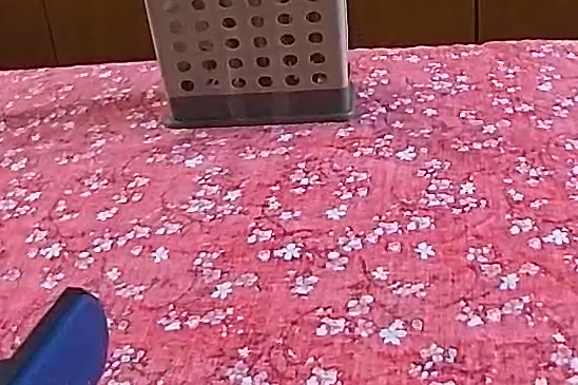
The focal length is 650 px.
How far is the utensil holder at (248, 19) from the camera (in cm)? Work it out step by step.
Real span ≈ 13.0 cm
Edge pixels: (148, 17), (346, 4)
Span in the image = √((346 − 148)² + (17 − 4)²) = 198 px
Depth = focal length × real span / span in the image = 650 × 13.0 / 198 = 42.7 cm
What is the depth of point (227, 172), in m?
0.38
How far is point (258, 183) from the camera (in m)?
0.37
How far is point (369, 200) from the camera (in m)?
0.35
